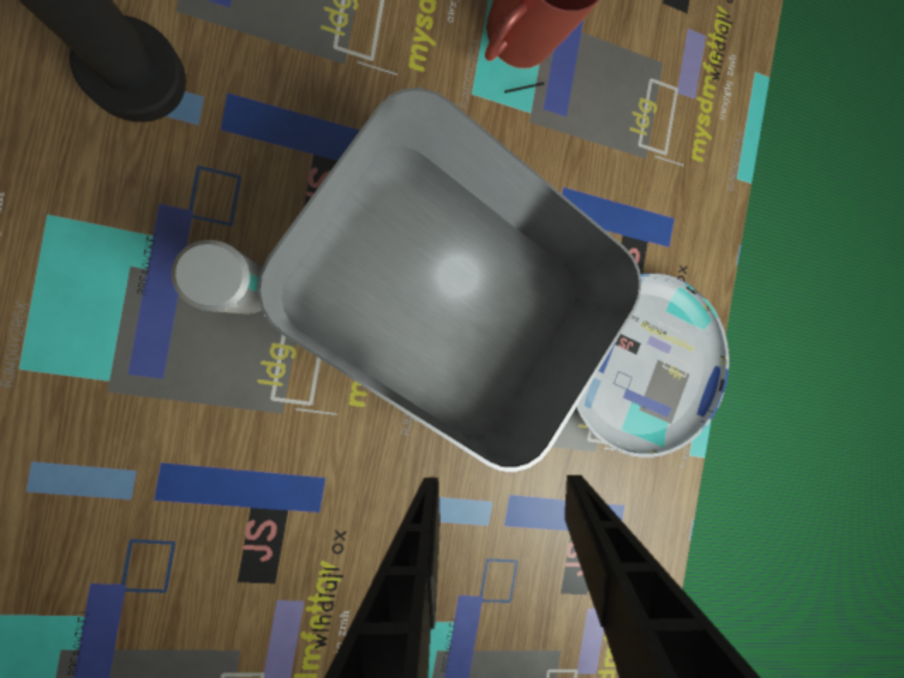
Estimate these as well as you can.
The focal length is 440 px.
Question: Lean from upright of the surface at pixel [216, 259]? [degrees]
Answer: 90°

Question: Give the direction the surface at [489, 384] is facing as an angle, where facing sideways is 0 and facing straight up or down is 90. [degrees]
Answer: 90°

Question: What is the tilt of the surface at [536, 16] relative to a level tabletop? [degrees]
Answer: 87°

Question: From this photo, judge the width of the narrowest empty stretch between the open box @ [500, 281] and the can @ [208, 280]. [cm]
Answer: 0.5 cm

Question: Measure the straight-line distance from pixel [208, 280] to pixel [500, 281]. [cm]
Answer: 30.8 cm

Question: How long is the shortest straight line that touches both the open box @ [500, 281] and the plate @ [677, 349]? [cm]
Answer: 0.7 cm

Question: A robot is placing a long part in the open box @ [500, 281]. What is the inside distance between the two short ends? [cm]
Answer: 29.0 cm

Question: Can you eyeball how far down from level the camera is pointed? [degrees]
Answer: 76°

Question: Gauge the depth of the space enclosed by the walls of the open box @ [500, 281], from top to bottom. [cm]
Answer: 12.1 cm

